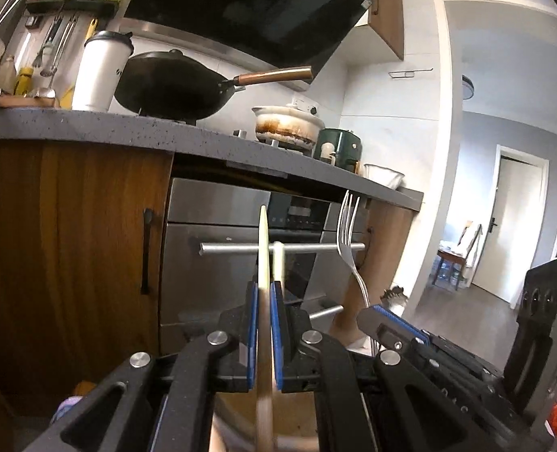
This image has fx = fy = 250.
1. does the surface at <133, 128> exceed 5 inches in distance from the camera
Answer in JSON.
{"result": true}
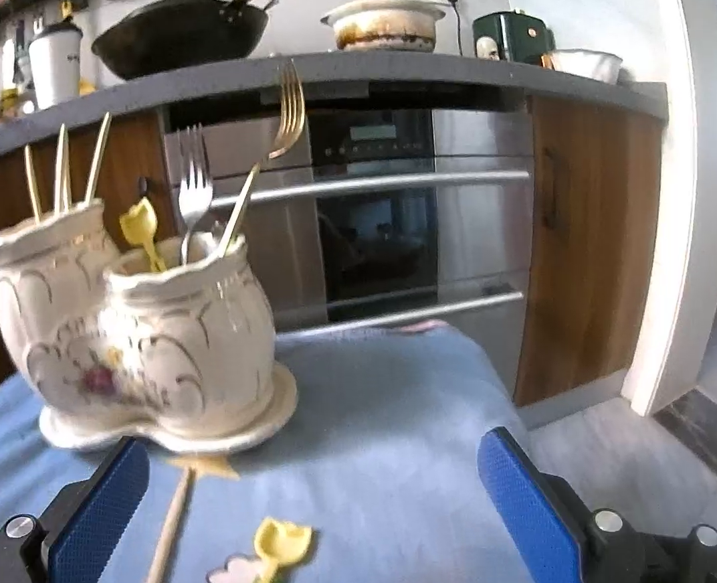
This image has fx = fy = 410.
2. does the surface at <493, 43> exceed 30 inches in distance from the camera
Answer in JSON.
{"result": true}
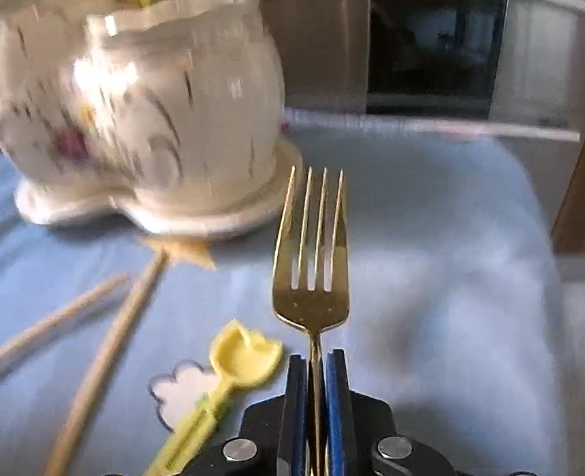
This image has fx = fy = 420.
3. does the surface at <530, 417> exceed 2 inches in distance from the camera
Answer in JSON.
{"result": true}
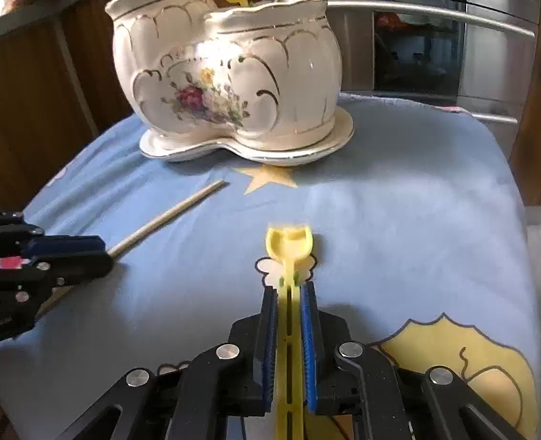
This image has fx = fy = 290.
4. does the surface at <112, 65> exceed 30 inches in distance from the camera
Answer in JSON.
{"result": false}
